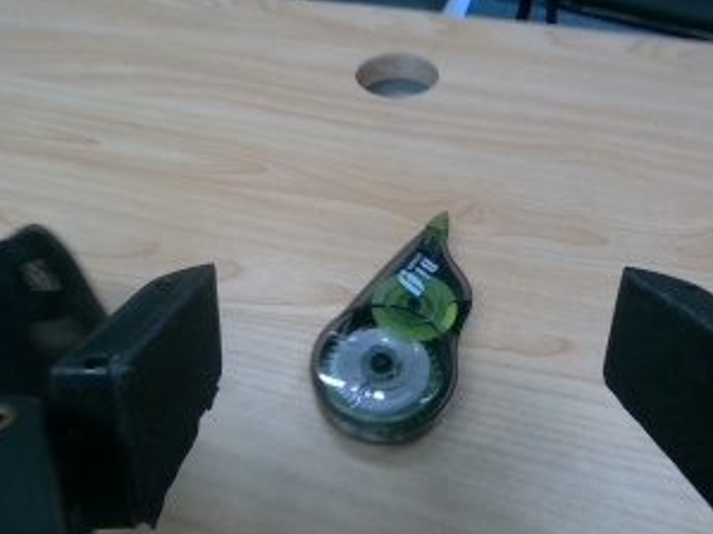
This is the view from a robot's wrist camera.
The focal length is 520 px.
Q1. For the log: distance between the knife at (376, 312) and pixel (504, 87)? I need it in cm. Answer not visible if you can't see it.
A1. not visible

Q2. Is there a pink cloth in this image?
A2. Nope.

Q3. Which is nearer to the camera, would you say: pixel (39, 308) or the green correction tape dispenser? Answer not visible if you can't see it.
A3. Pixel (39, 308) sits closer.

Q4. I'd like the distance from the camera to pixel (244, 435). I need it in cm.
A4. 17.4 centimeters from the camera.

